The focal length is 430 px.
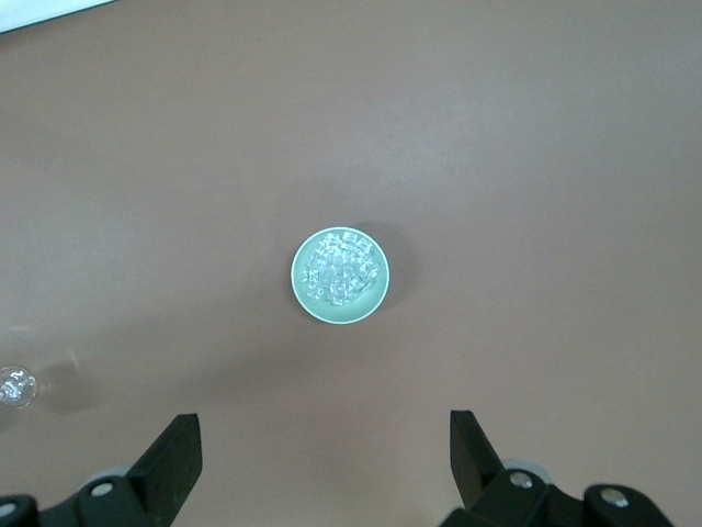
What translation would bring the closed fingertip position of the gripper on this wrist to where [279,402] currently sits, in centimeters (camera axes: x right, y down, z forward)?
(-10.6, 15.5, 50.1)

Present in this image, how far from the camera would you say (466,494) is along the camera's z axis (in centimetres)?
12.6

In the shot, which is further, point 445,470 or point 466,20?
point 445,470

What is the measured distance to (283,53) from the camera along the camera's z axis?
1.956 ft

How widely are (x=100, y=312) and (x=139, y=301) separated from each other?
6.7 centimetres

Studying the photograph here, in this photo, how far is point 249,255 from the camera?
63.6 cm

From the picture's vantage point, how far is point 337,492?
683 mm

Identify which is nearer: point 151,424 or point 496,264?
point 496,264

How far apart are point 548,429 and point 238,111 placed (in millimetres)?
672

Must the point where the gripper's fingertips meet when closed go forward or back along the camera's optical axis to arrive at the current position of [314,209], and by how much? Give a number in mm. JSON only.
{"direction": "forward", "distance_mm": 460}

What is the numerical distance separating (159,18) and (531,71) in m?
0.53

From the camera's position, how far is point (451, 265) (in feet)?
2.06

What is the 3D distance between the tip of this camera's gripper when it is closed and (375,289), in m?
0.44

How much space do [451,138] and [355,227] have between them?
0.19m

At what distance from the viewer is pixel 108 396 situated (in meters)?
0.67

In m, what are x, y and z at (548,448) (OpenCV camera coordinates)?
(0.307, 0.287, 0.661)

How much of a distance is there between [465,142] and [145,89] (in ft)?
1.53

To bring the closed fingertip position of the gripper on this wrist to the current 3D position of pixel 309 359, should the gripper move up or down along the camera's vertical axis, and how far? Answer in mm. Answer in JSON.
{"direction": "down", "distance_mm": 85}

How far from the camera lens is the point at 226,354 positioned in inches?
25.88

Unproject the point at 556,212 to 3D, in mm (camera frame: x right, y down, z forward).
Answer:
(294, -77, 612)

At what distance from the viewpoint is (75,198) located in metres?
0.63

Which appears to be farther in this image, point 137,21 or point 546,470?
point 546,470

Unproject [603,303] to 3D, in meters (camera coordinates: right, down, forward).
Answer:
(0.373, 0.057, 0.628)

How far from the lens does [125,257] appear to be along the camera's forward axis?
2.109 feet

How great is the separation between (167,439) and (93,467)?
0.73m
